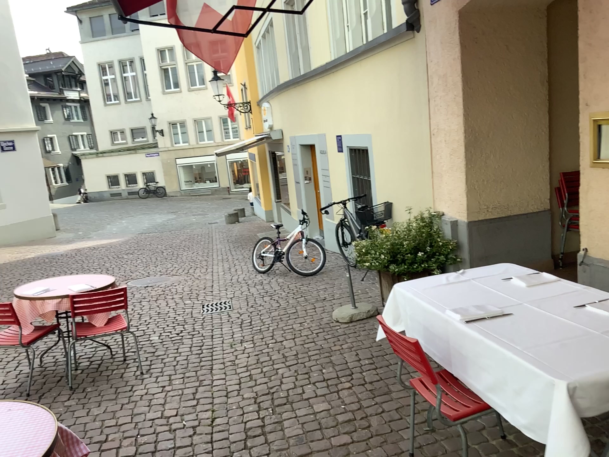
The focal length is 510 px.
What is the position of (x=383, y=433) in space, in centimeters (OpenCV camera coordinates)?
(46, 112, 278)

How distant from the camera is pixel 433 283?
2814mm

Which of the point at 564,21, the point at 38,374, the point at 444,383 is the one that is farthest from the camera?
the point at 564,21

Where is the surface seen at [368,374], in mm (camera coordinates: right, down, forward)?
(495, 1032, 3615)

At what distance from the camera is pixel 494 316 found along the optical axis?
2141 mm

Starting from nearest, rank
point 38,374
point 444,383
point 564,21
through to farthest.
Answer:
1. point 444,383
2. point 38,374
3. point 564,21

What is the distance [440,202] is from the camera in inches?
192

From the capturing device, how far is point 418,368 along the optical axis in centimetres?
214

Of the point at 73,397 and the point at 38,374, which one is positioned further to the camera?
the point at 38,374

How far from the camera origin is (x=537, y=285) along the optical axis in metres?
2.53

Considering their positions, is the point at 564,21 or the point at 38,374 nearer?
the point at 38,374

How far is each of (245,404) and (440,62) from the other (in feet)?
11.0

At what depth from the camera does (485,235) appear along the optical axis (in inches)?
183

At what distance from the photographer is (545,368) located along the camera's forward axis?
165cm

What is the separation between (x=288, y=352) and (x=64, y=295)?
193 cm

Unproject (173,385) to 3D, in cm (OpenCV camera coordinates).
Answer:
(-96, 120, 388)

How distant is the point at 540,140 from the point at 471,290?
2718mm

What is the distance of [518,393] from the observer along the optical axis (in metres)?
1.77

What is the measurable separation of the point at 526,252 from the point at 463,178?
0.98 m

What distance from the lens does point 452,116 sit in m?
4.50

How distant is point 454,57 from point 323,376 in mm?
2894

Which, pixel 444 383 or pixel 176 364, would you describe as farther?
pixel 176 364

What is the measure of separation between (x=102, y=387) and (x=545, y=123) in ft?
14.5
